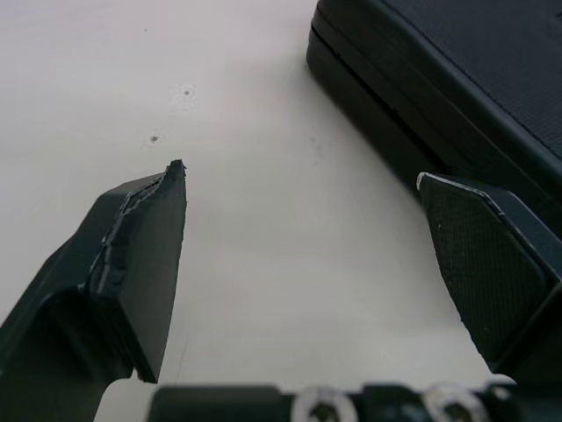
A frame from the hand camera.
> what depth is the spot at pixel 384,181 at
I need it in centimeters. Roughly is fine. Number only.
19
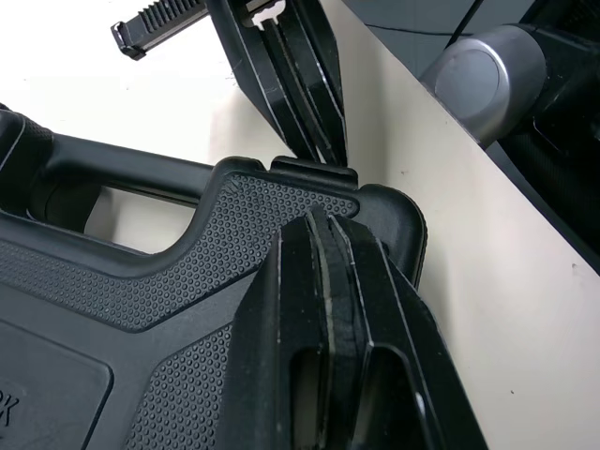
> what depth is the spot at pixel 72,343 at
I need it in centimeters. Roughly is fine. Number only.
10
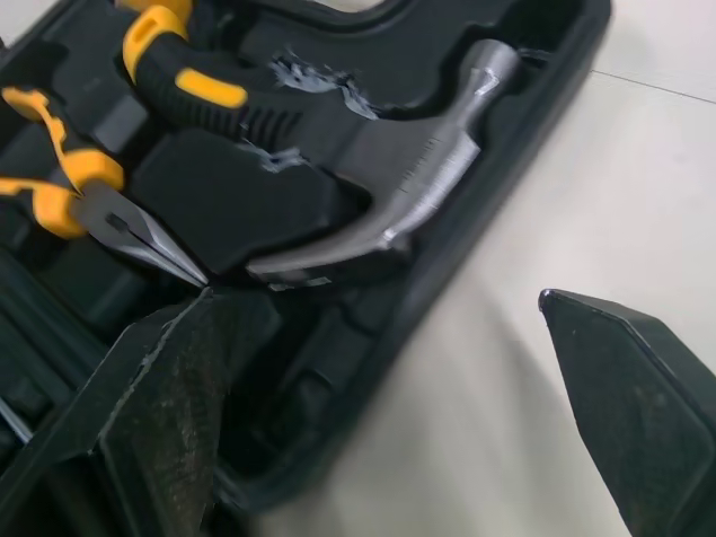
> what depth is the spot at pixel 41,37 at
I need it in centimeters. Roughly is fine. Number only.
20
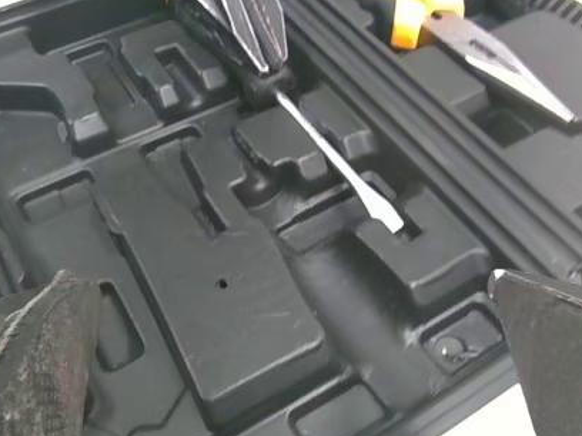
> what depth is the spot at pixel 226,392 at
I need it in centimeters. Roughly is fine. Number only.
14
